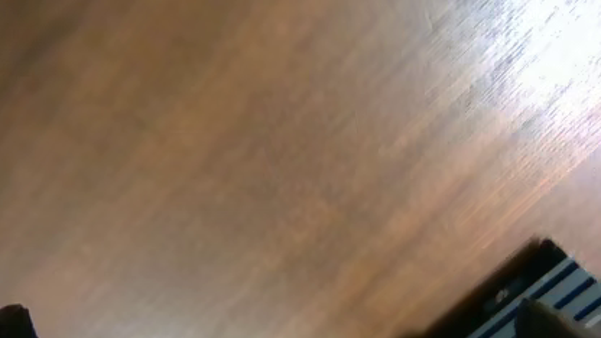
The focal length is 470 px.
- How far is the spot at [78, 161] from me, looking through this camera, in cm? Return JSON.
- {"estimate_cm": 27.4}
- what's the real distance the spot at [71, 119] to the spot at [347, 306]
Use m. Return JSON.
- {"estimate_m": 0.225}
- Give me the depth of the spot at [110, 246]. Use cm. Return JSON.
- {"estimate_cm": 30.1}
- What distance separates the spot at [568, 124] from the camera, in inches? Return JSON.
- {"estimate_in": 11.9}
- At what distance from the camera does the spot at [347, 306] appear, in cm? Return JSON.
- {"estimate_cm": 34.3}
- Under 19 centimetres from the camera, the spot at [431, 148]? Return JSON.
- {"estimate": false}
